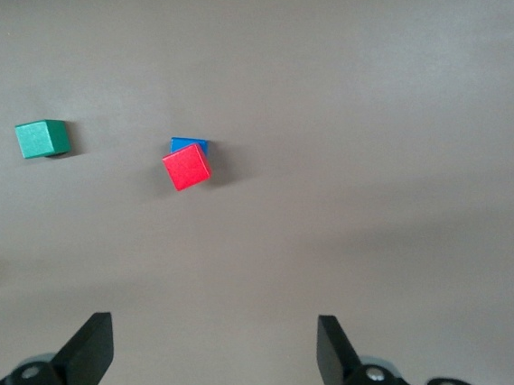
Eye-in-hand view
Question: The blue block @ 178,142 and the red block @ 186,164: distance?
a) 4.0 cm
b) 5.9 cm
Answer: b) 5.9 cm

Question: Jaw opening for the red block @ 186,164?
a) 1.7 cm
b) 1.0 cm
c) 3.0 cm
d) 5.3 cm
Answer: d) 5.3 cm

